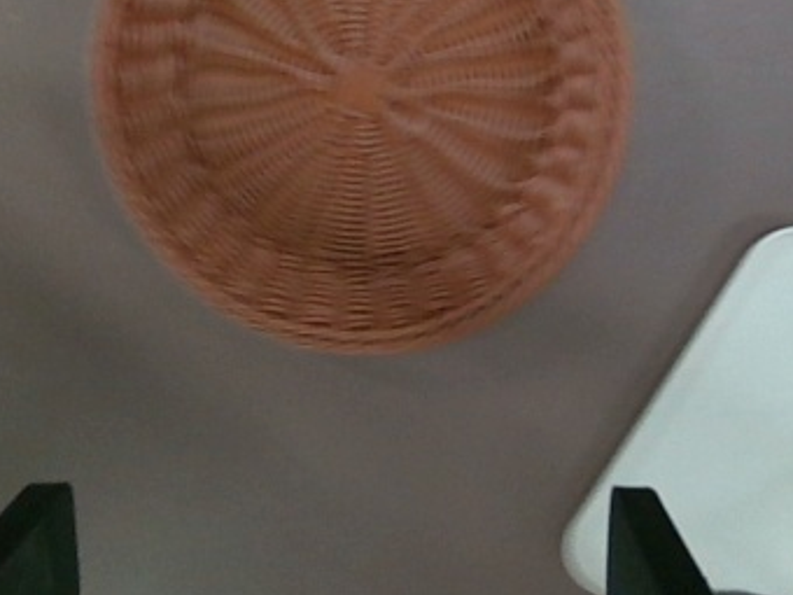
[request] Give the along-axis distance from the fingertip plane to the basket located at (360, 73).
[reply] roughly 15.0 in
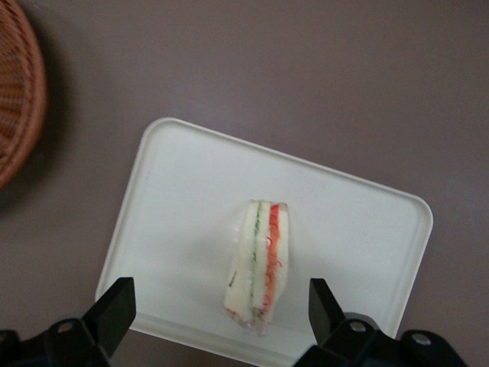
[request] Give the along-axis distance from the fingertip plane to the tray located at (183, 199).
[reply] roughly 8.3 in
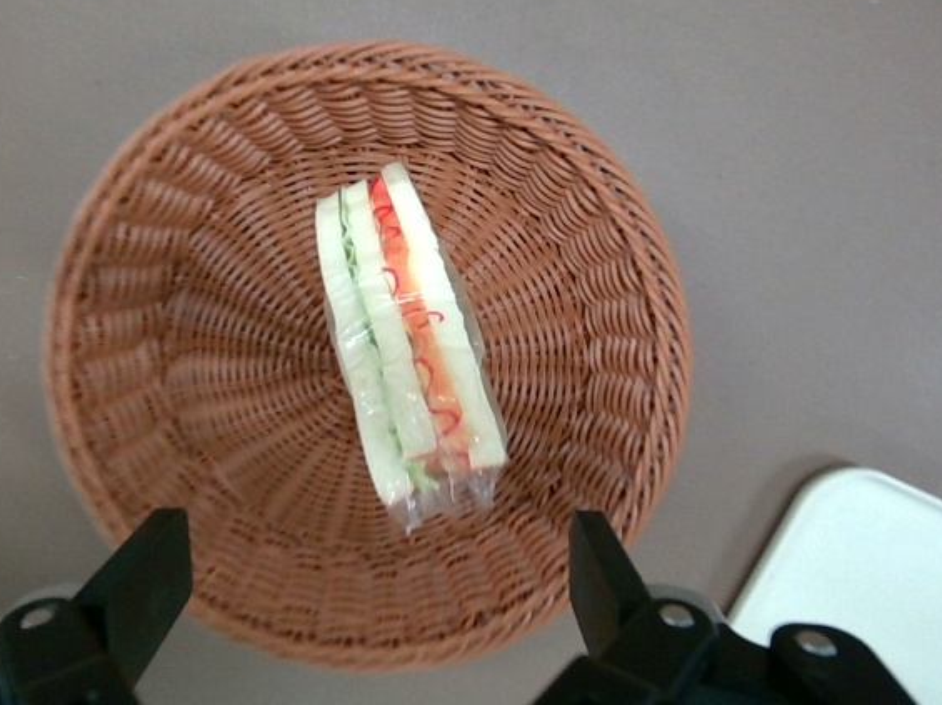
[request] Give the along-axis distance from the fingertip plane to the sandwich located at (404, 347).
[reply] roughly 3.3 in
